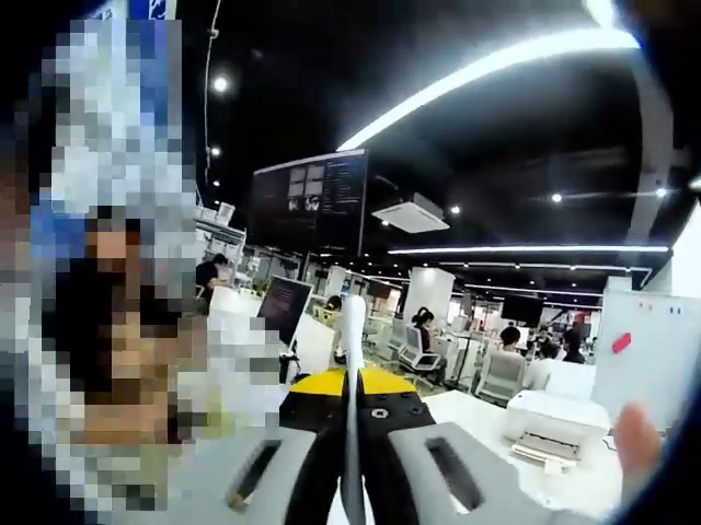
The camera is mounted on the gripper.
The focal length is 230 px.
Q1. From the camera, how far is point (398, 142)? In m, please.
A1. 2.281 metres or so.

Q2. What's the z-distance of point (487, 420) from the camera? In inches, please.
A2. The depth is 25.4 inches.

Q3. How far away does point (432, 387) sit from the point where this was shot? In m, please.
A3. Somewhere near 2.820 metres.

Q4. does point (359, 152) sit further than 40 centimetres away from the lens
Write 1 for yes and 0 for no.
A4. 1

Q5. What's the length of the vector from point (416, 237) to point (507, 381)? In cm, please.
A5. It comes to 353.4 centimetres.

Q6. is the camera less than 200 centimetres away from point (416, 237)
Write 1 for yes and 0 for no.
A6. 0

